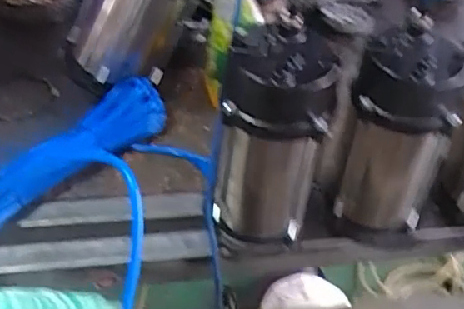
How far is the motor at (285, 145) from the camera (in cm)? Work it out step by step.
Edges: (290, 18), (266, 243)
Real size ≈ 25.7 cm
Apparent size = √((290 - 266)² + (243 - 18)²) = 226 px
Focal length ≈ 570 px
Depth = focal length · real size / apparent size = 570 · 25.7 / 226 = 64.8 cm
